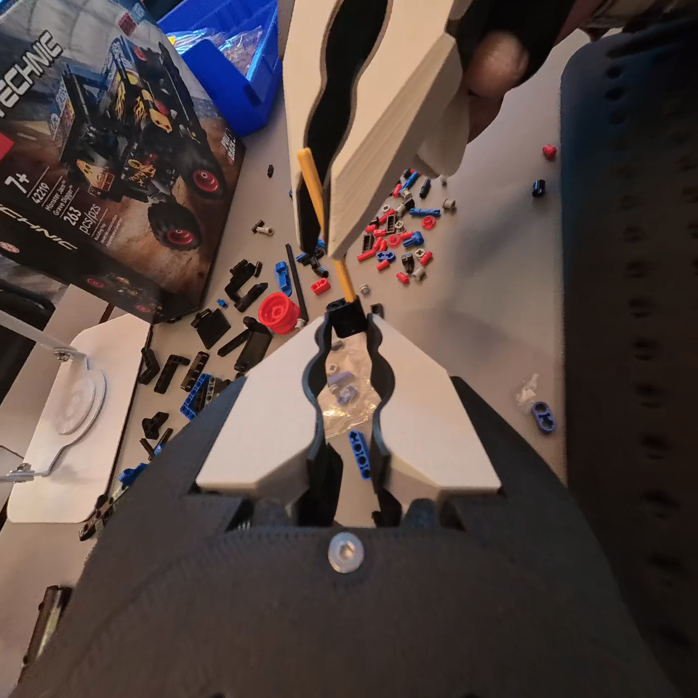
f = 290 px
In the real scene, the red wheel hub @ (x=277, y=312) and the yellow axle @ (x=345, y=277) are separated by 0.14 m, point to point.
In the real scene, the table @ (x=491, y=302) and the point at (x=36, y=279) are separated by 3.03 m, point to point.
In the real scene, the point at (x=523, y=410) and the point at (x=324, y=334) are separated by 0.12 m, point to point.
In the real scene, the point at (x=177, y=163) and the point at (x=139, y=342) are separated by 0.20 m, point to point.
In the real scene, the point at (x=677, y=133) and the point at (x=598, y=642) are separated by 0.25 m, point to point.
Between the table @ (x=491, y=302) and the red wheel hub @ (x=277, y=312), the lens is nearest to the table.
